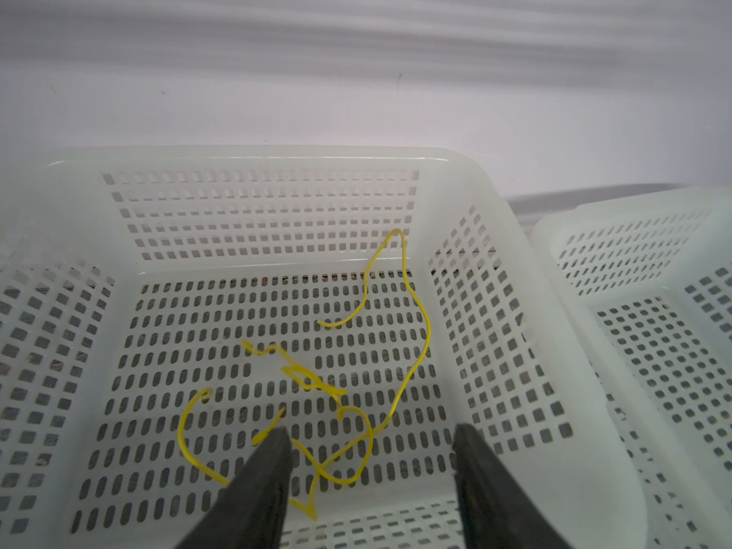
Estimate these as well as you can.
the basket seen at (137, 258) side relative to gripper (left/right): left
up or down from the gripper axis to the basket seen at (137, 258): down
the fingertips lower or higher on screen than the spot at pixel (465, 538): higher
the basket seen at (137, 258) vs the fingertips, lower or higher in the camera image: higher
